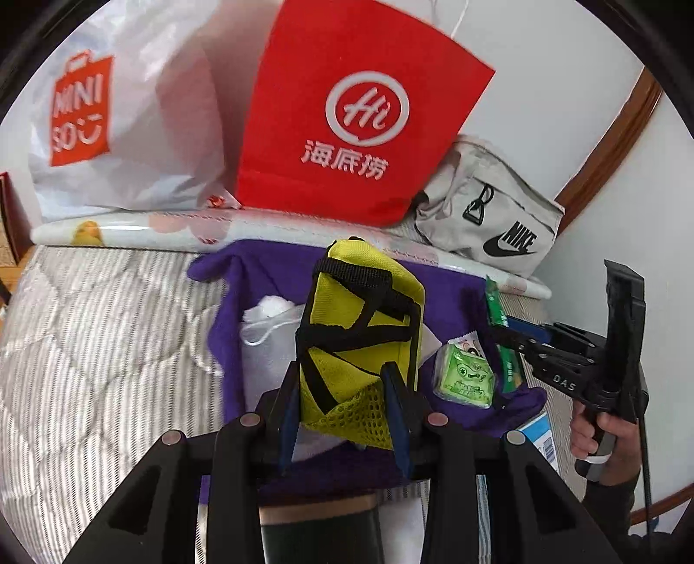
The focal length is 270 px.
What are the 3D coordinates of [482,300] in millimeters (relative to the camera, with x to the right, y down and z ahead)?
(190, -1, 329)

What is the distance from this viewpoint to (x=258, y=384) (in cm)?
17.8

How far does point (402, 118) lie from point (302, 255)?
0.178 m

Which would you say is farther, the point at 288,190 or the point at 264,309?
the point at 288,190

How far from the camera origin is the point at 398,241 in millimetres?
309

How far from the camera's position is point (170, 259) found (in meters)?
0.222

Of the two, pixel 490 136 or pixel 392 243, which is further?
pixel 490 136

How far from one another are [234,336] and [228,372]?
2.7 centimetres

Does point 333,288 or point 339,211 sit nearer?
point 333,288

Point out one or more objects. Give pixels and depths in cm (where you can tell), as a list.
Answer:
- black box (321,534)
- red paper bag (356,117): 21.9 cm
- small green packet (466,380): 23.8 cm
- rolled sheet (143,228): 19.2 cm
- white Miniso plastic bag (122,117)
- purple towel (260,278): 22.0 cm

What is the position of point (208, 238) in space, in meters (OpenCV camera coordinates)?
(-0.123, -0.057, 0.218)

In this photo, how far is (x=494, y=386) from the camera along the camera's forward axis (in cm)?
24.9

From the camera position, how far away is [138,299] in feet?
0.619

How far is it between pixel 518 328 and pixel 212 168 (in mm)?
363

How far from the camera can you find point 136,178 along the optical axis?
164 mm

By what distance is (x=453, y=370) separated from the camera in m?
0.239

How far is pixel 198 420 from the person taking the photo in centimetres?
16.4

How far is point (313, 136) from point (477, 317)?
0.295 meters
